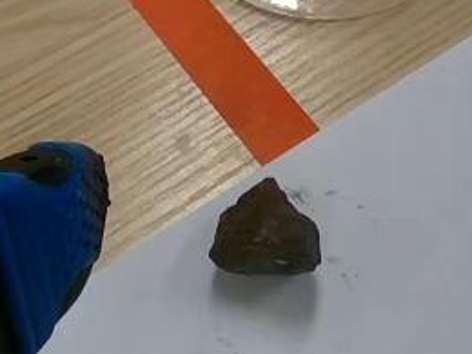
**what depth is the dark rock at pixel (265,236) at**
Estimated at 6.4 inches.

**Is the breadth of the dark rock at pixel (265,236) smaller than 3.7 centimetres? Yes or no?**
Yes

